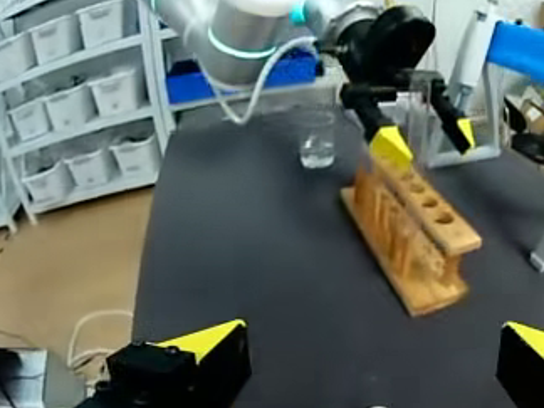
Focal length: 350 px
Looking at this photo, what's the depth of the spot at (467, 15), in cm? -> 233.8 cm.
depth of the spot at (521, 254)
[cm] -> 35.9 cm.
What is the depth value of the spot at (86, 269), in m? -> 1.695 m.
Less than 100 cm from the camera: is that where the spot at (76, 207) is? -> No.
